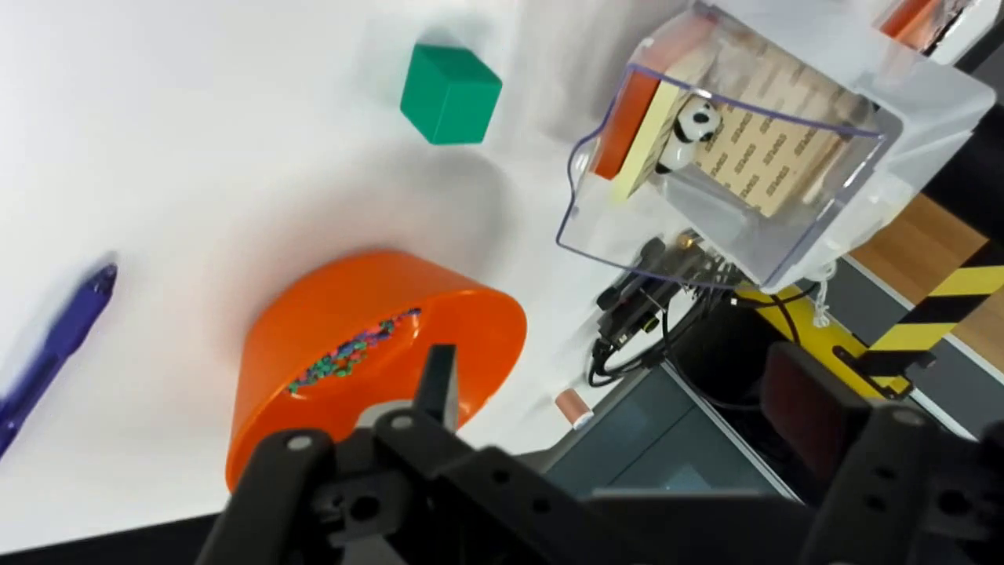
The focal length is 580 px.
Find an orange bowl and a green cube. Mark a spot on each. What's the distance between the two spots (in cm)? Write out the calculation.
Orange bowl: pixel (314, 314), depth ≈ 26.6 cm
Green cube: pixel (451, 94), depth ≈ 23.2 cm
Offset in the image plane ≈ 11.2 cm
Depth offset = 26.6 - 23.2 = 3.4 cm
Distance = sqrt(offset in the image plane^2 + depth offset^2) = sqrt(11.2^2 + 3.4^2) = 11.7 cm
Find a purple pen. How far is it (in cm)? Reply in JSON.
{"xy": [59, 338], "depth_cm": 22.6}
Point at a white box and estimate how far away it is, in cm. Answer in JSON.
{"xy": [933, 103], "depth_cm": 29.4}
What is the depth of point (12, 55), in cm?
16.9
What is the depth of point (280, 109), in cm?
22.8
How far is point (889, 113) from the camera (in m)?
0.270
